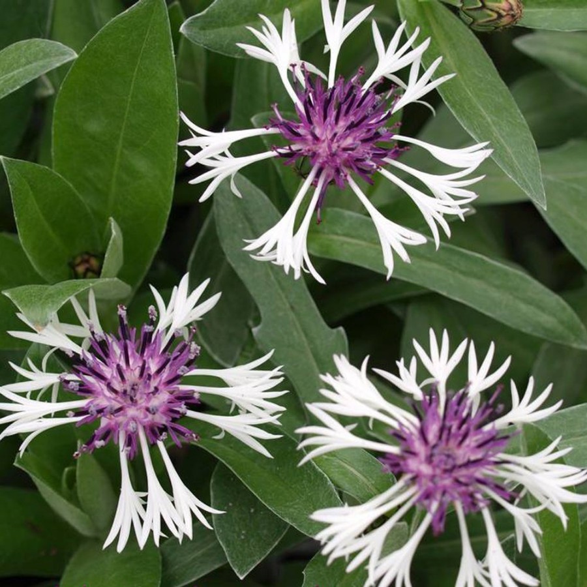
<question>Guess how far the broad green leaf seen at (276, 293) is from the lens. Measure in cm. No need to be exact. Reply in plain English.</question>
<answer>The depth of the broad green leaf seen at (276, 293) is 34 cm.</answer>
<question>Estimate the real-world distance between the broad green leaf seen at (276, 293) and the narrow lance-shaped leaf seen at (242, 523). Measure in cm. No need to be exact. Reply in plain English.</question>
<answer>The Euclidean distance from the broad green leaf seen at (276, 293) to the narrow lance-shaped leaf seen at (242, 523) measures 5 cm.</answer>
